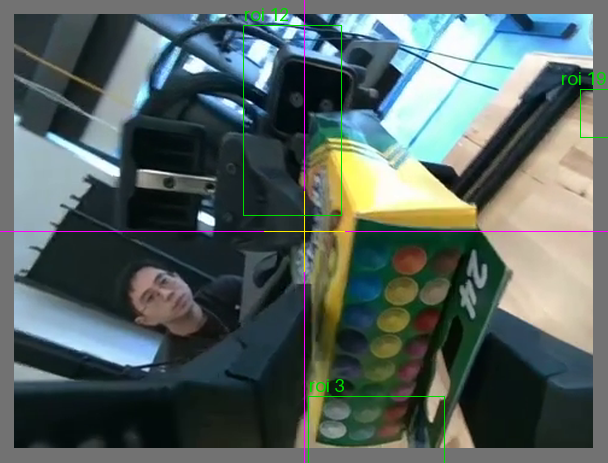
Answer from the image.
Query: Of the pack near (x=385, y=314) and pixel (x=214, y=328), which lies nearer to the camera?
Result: the pack near (x=385, y=314)
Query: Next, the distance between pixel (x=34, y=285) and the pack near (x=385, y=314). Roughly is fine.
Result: 3.11 metres
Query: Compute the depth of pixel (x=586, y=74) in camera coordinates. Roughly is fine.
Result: 0.45 metres
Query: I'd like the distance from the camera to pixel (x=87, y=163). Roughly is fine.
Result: 3.13 metres
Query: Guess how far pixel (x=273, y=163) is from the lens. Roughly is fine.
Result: 0.20 metres
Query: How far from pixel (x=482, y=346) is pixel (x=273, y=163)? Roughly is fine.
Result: 0.14 metres
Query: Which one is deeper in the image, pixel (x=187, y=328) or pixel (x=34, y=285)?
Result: pixel (x=34, y=285)
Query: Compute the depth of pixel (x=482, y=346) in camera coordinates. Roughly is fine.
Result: 0.08 metres
